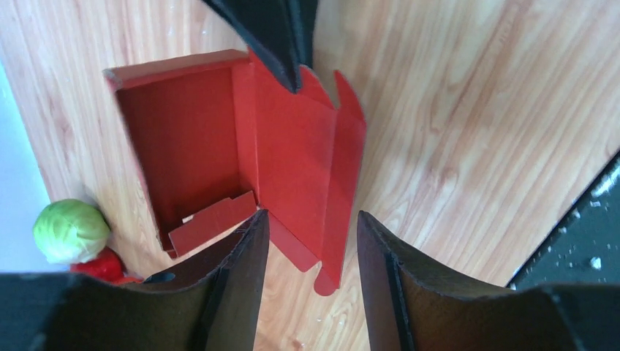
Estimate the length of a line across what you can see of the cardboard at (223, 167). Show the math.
Real span ≈ 13.5 cm
Edges: (211, 238), (244, 53)
Apparent span = sqrt((244 - 211)^2 + (238 - 53)^2) = 188 px
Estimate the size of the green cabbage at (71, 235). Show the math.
Real span ≈ 9.6 cm
Edges: (55, 202), (85, 261)
Apparent span = sqrt((85 - 55)^2 + (261 - 202)^2) = 66 px
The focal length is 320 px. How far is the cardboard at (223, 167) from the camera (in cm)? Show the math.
Depth = focal length * real span / apparent span = 320 * 13.5 / 188 = 23.0 cm
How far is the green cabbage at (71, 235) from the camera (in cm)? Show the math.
Depth = focal length * real span / apparent span = 320 * 9.6 / 66 = 46.5 cm
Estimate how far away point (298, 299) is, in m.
0.303
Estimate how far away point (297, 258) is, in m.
0.255
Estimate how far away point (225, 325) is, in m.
0.073
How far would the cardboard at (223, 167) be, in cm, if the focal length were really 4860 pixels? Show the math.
Depth = focal length * real span / apparent span = 4860 * 13.5 / 188 = 349.0 cm
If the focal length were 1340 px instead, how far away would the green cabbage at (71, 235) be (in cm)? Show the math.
Depth = focal length * real span / apparent span = 1340 * 9.6 / 66 = 194.9 cm
